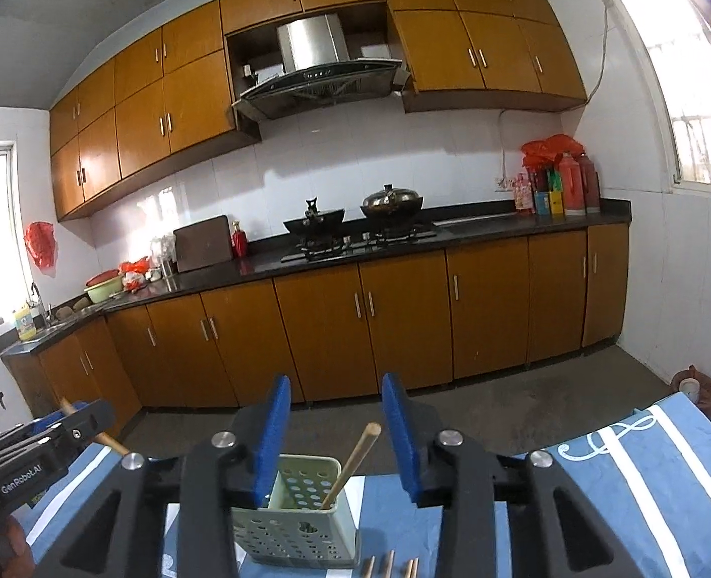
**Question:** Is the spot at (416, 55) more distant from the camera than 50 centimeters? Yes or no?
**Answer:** yes

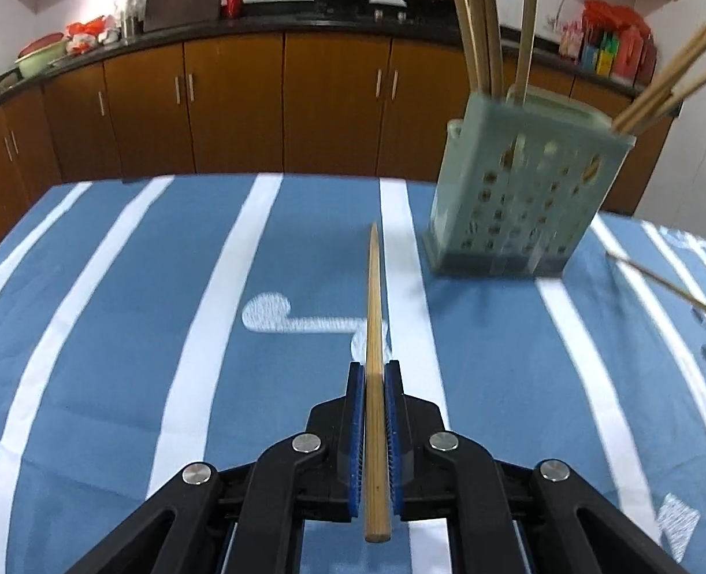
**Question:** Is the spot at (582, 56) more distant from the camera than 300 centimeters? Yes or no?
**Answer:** no

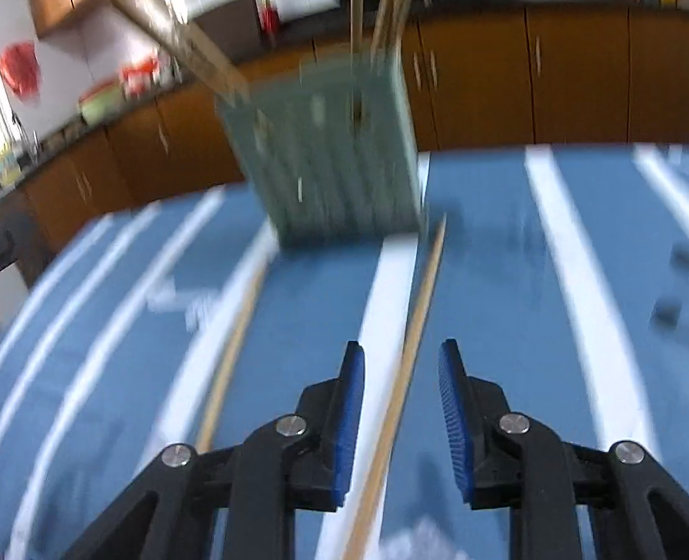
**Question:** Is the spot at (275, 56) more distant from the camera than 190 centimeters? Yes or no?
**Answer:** no

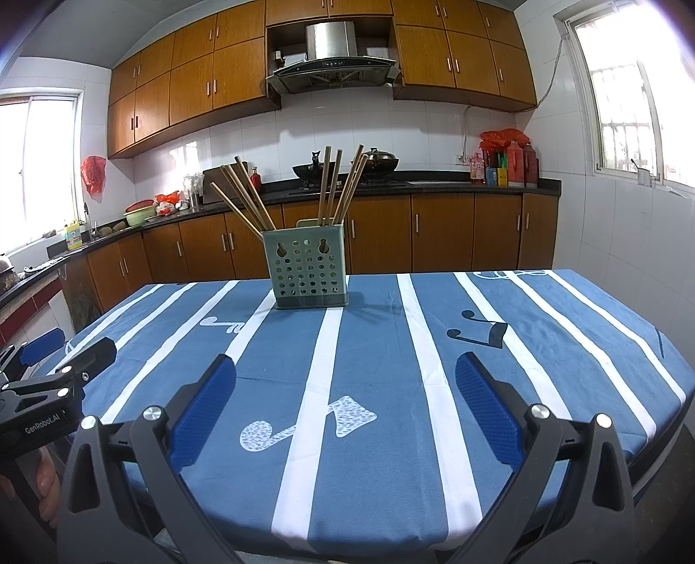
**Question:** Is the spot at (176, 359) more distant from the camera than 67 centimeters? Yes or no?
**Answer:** no

